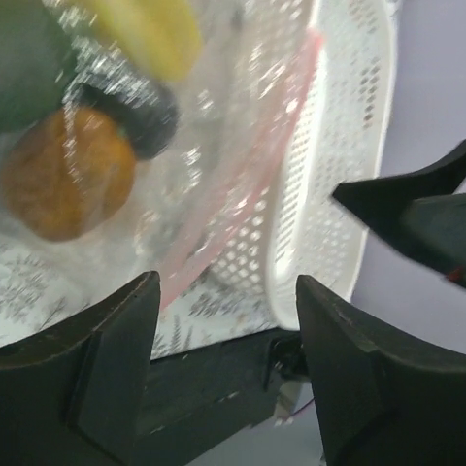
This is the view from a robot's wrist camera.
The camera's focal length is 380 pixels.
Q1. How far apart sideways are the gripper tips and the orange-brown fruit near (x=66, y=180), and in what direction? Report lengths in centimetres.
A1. With respect to the gripper tips, the lateral displacement of the orange-brown fruit near (x=66, y=180) is 7.6 cm left.

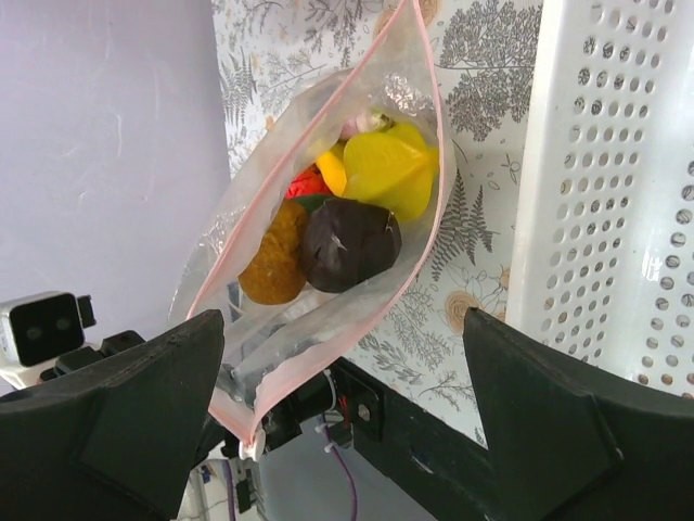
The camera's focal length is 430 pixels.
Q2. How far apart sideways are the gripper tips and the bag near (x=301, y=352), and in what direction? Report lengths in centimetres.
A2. With respect to the gripper tips, the lateral displacement of the bag near (x=301, y=352) is 2.0 cm left.

